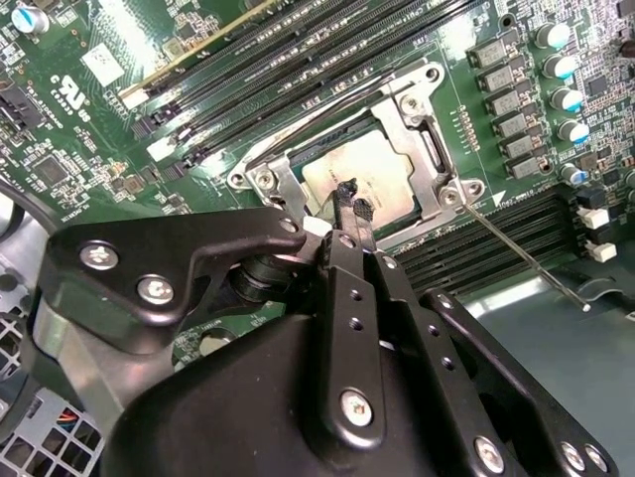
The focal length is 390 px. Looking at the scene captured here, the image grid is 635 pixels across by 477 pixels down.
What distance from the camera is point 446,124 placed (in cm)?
16.7

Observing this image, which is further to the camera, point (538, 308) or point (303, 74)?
point (538, 308)

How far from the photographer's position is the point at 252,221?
0.353ft

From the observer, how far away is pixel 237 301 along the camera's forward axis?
11.4 centimetres

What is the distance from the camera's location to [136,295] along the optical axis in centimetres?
7.0

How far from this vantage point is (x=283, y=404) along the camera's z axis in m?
0.067

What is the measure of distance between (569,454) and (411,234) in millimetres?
123

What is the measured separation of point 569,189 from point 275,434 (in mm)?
171

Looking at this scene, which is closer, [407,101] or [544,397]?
[544,397]

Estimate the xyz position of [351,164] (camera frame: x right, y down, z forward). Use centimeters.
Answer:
(1.5, -3.1, 16.8)

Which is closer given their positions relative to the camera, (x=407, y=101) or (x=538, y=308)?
(x=407, y=101)

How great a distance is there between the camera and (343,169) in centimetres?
16.9

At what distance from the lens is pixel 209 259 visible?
0.091m

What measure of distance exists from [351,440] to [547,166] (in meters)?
0.164

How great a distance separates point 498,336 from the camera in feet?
0.638

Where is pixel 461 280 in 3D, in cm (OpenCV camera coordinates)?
(7.6, 2.3, 20.4)

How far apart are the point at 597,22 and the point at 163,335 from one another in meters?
0.185
